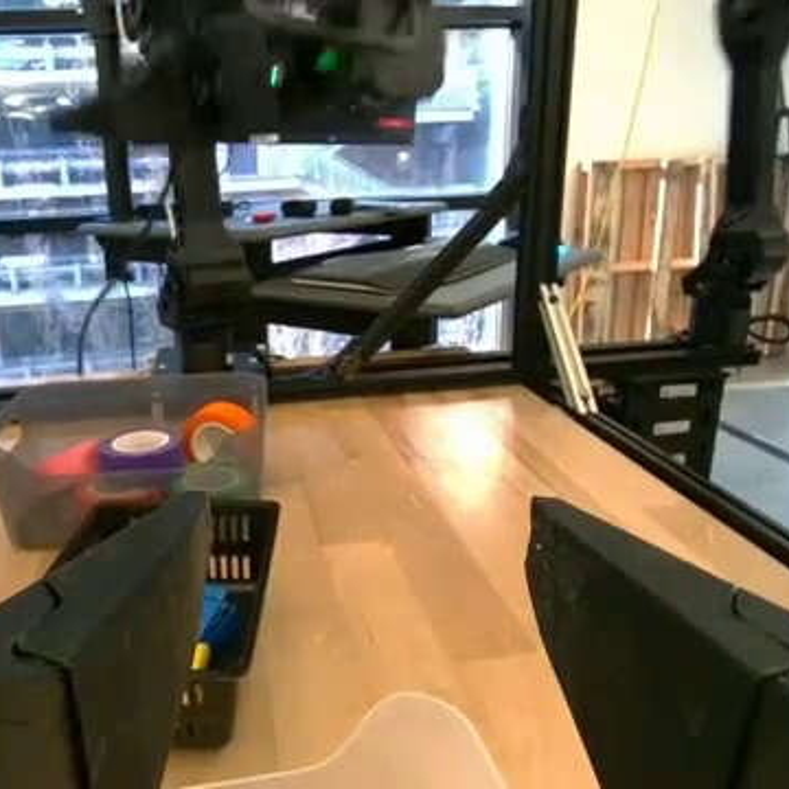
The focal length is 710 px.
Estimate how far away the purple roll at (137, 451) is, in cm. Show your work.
Physical span ≈ 6.0 cm
Endpoints: (99, 451), (183, 451)
Apparent span = 183 − 99 = 84 px
Depth = focal length × physical span / apparent span = 710 × 6.0 / 84 = 50.7 cm
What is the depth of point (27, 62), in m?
3.191
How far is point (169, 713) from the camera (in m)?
0.086
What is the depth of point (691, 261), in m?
3.447
